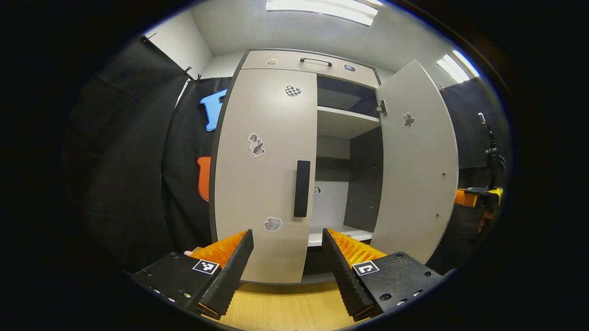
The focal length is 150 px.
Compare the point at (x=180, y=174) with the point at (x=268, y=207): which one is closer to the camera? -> The point at (x=268, y=207)
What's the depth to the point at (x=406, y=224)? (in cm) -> 27.2 centimetres
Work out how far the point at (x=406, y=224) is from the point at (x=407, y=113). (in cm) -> 33.5 centimetres
